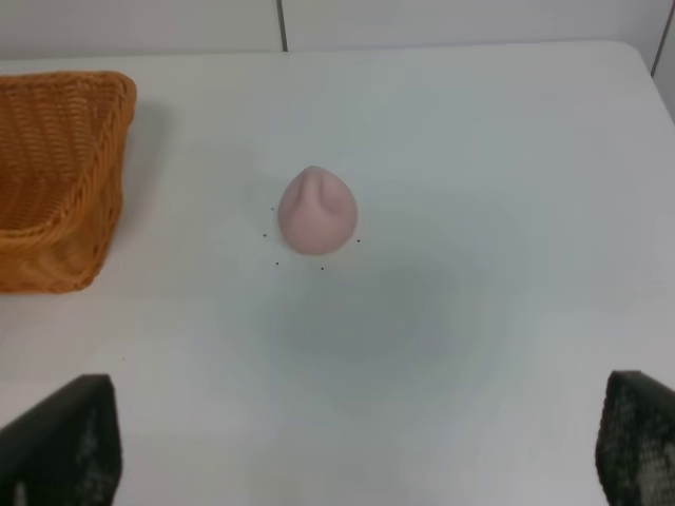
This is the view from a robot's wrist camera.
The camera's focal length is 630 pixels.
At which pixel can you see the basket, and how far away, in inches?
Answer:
(58, 173), 22.6 inches
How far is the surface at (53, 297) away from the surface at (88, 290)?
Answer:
1.0 inches
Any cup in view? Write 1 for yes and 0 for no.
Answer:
0
